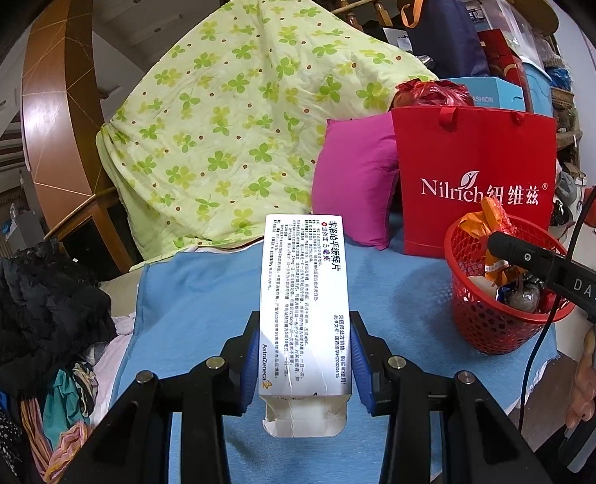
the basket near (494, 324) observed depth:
21.1 cm.
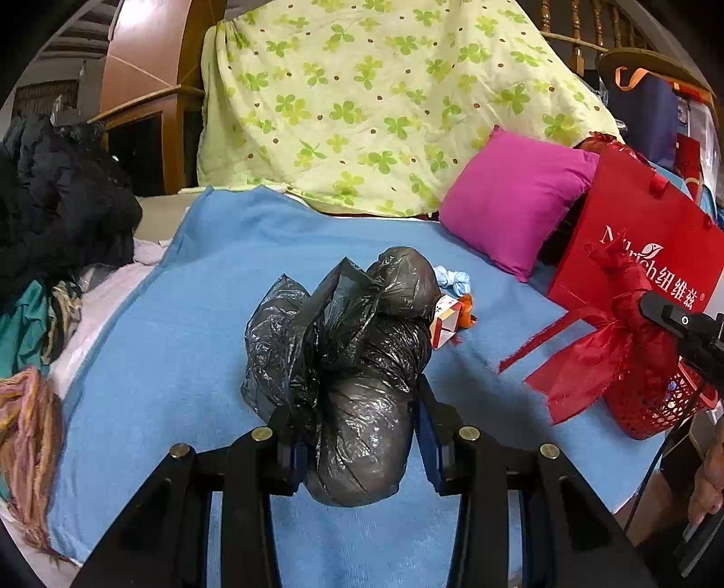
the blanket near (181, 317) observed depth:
33.6 cm.
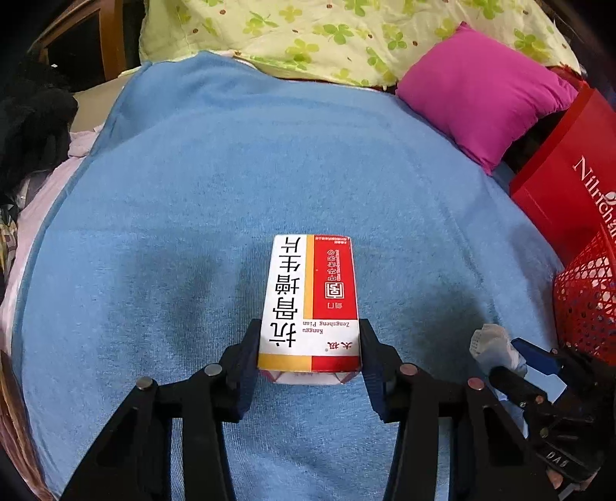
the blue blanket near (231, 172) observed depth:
23.1 cm.
